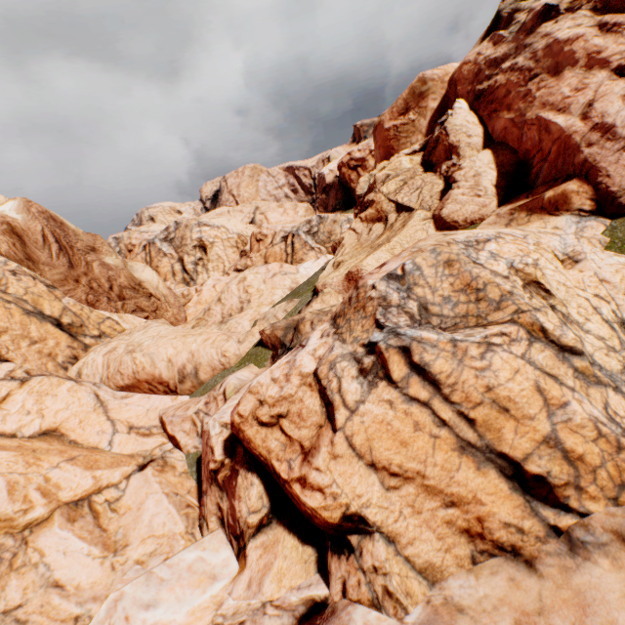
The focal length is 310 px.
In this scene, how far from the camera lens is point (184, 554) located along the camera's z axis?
5.27m

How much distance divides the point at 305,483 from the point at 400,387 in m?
1.94

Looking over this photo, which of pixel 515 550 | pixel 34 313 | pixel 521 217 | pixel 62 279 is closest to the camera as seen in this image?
pixel 515 550

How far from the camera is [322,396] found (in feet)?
15.7

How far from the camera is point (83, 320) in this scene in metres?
13.9

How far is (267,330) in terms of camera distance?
9406 millimetres

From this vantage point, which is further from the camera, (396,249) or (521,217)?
(396,249)

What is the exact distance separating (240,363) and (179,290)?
101ft

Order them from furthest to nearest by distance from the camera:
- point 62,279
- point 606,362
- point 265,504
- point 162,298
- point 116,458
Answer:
point 162,298
point 62,279
point 116,458
point 265,504
point 606,362

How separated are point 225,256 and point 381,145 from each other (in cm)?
3561

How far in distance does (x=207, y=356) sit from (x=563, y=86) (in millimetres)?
11874

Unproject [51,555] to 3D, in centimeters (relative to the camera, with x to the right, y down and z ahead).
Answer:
(-485, 450, 580)

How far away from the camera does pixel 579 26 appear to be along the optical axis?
7543 mm

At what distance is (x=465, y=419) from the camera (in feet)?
13.2

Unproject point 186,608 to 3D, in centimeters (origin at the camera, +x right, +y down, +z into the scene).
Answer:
(-182, 426, 449)

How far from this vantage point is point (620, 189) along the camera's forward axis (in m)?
6.29

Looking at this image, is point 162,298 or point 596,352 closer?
point 596,352

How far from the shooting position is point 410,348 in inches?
167

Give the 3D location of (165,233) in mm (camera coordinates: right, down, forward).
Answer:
(-22707, -12146, 48281)

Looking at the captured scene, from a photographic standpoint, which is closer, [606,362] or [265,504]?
[606,362]

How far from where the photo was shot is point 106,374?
11.1 metres

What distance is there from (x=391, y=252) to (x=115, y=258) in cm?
2233

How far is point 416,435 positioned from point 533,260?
3.38 metres
